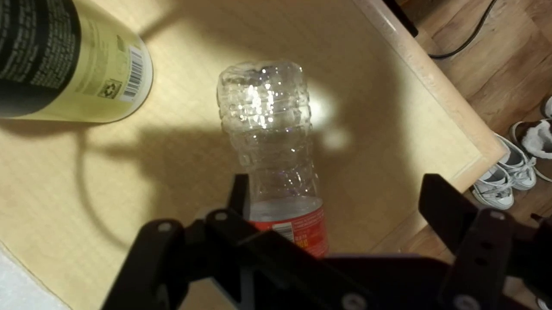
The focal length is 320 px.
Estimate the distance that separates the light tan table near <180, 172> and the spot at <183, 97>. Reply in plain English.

Just about 6.6 cm.

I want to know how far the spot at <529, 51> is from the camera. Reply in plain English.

Somewhere near 107.2 cm.

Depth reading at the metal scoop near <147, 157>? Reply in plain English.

I don't see any metal scoop in this image.

